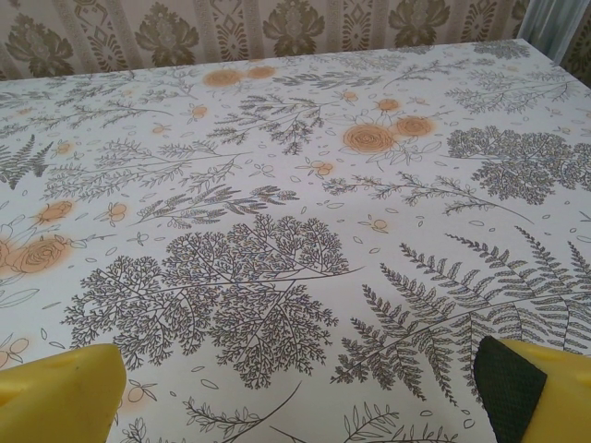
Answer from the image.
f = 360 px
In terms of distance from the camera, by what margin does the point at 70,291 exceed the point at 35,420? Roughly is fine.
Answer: 0.14 m.
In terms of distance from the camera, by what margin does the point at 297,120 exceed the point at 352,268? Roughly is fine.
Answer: 0.11 m.
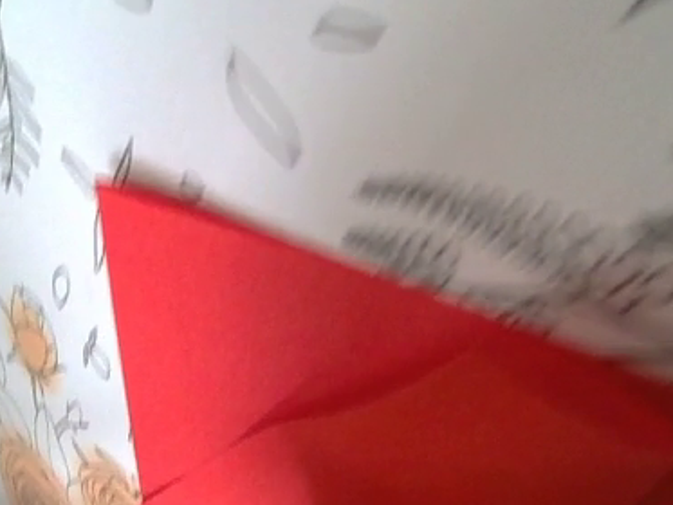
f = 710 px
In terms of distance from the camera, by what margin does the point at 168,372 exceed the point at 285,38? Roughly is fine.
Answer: 0.03 m.
